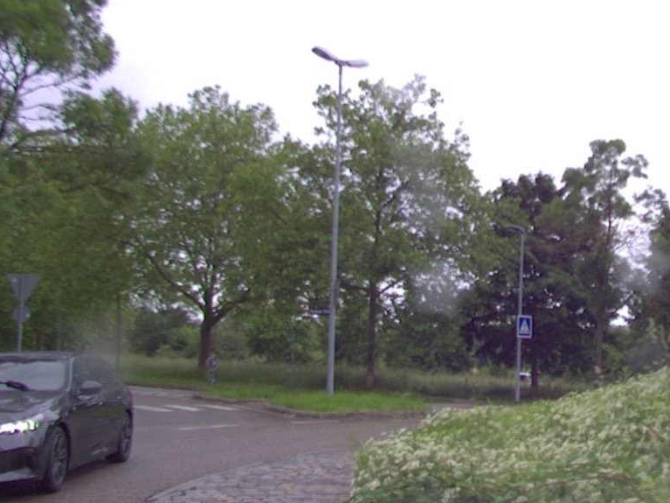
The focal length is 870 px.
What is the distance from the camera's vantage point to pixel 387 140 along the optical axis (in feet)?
107

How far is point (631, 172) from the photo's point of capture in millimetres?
27738

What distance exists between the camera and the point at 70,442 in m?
10.5

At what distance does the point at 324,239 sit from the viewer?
106ft

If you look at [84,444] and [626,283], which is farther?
[626,283]

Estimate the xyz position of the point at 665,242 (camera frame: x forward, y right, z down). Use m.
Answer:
(27.80, 11.00, -0.35)

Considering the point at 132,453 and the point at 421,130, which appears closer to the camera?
the point at 132,453

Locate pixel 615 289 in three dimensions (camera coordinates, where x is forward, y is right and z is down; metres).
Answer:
(27.86, 9.29, 1.17)

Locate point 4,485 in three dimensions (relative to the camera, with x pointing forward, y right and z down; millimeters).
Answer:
(9838, -3343, 2377)

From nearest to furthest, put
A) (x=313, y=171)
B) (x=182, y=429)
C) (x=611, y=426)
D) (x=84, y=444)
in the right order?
1. (x=611, y=426)
2. (x=84, y=444)
3. (x=182, y=429)
4. (x=313, y=171)

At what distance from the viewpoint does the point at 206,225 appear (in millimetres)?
42089

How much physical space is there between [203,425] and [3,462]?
9895mm

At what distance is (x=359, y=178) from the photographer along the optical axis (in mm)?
35869

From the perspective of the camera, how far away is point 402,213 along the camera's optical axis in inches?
1378

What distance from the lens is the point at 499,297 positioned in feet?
126

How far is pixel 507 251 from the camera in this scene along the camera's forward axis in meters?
36.5

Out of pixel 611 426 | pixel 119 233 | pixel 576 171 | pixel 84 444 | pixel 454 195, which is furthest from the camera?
pixel 119 233

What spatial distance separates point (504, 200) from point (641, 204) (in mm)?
12912

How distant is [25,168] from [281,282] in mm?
15830

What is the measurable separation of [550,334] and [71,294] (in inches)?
1303

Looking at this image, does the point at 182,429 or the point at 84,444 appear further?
the point at 182,429

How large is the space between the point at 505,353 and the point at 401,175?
9554mm

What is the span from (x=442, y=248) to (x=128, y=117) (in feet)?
58.1
